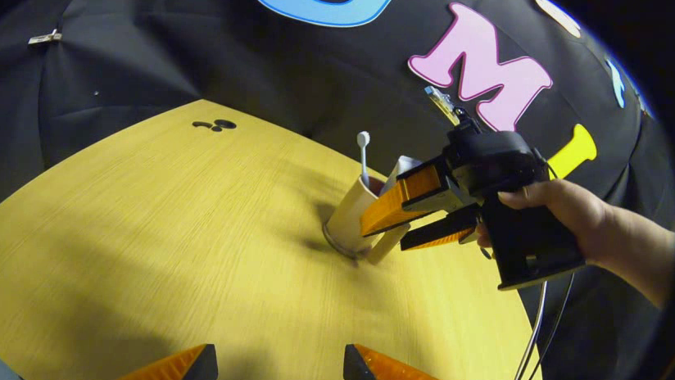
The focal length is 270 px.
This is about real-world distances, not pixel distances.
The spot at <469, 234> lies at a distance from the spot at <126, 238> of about 37.8 cm.
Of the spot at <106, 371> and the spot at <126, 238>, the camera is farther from the spot at <126, 238>.
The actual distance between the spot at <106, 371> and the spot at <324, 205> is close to 42.8 cm.
